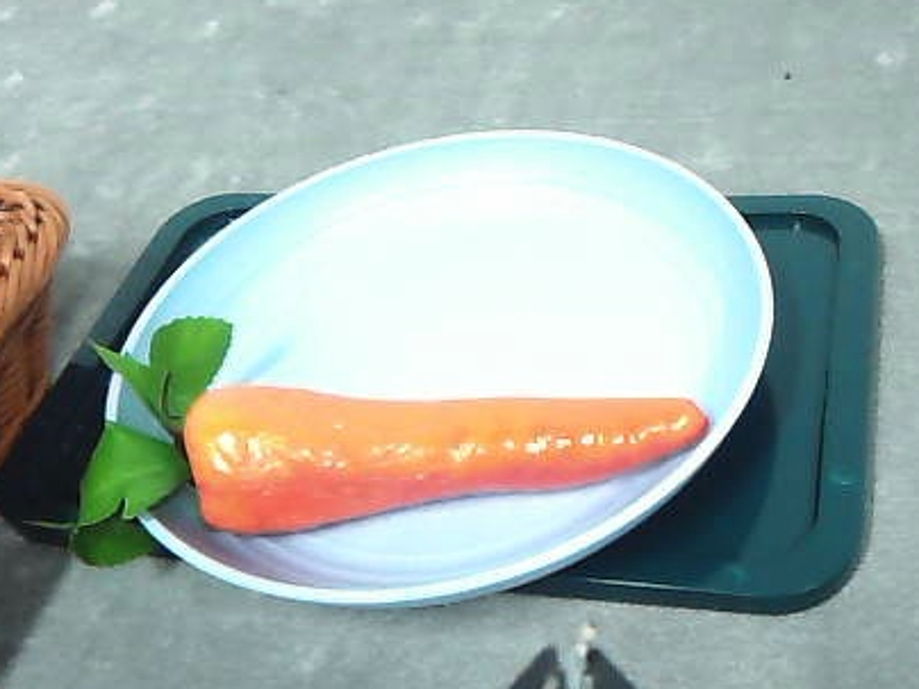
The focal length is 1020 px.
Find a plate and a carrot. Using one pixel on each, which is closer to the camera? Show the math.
Plate: at (492, 262), depth ≈ 35.3 cm
Carrot: at (285, 458), depth ≈ 26.6 cm
Compare the depths: 26.6 < 35.3
Closer: carrot
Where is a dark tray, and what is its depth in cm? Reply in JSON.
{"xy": [760, 535], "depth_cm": 27.4}
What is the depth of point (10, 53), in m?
0.547
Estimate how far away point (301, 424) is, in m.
0.269
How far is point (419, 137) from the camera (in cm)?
43.3
